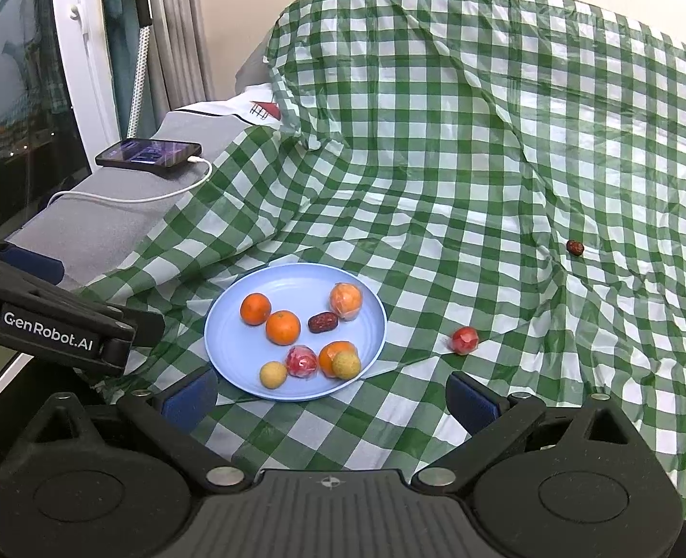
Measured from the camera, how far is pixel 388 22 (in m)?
0.579

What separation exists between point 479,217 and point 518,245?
0.296ft

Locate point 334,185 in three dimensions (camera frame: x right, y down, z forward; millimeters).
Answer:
(-15, -177, 665)

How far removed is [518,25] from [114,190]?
2.393 ft

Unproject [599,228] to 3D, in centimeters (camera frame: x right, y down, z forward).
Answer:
(45.4, -9.2, 51.1)

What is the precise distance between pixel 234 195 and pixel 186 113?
0.205 meters

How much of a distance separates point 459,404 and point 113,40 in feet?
3.689

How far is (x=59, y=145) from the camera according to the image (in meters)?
1.107

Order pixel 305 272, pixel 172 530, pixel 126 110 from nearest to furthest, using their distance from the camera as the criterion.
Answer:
1. pixel 172 530
2. pixel 305 272
3. pixel 126 110

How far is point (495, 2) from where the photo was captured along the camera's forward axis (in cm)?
48.9

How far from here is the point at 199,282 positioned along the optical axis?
42.4 cm

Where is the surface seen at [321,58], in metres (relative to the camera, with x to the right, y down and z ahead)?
(-0.041, -0.454, 0.636)

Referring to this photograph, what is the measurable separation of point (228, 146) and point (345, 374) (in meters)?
0.377

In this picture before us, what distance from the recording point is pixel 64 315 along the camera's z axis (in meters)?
0.092

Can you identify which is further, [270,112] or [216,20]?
[216,20]

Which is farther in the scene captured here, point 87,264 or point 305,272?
point 305,272

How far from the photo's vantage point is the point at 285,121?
1.990ft

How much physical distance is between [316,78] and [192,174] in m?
0.388

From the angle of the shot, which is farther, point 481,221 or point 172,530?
point 481,221

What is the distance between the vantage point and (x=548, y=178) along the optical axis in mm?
542

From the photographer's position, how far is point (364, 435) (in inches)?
12.09

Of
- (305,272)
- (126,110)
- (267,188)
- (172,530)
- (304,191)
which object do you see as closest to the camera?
(172,530)

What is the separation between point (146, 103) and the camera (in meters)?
0.772
